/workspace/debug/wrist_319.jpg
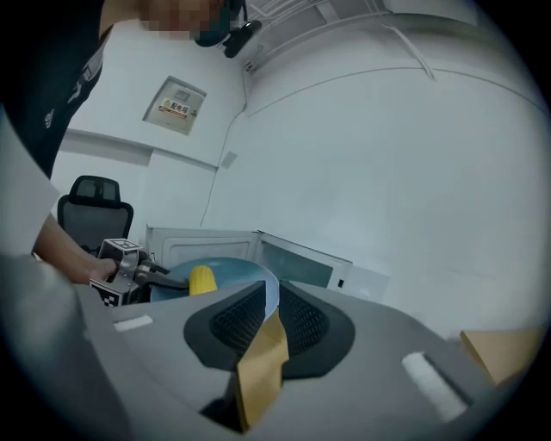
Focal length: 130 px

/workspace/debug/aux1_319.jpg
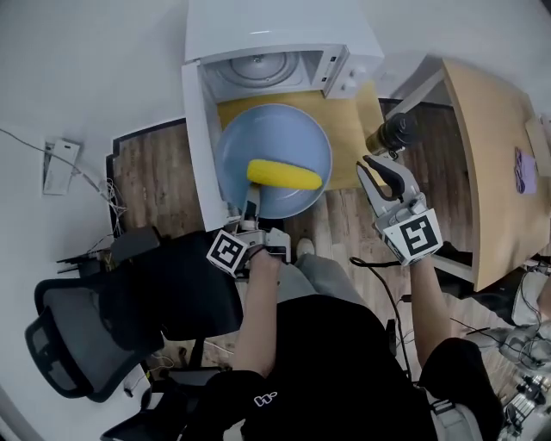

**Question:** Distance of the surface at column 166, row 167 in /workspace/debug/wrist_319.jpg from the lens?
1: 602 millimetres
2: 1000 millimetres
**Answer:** 2

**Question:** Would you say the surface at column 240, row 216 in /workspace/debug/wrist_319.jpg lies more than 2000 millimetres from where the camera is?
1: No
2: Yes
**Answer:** 1

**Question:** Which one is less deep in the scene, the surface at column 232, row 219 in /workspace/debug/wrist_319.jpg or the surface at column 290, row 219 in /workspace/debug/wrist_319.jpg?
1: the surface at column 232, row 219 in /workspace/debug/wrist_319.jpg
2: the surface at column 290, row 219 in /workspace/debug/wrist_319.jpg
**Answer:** 2

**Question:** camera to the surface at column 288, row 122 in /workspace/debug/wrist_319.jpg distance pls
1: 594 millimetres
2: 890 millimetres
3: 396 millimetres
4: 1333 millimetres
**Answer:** 2

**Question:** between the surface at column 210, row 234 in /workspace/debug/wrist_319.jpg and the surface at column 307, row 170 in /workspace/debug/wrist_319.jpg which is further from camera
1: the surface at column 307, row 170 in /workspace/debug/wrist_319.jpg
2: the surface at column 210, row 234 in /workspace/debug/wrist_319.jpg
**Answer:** 1

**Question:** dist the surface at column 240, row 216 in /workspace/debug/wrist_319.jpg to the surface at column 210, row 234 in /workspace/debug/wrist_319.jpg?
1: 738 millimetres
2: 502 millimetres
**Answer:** 1

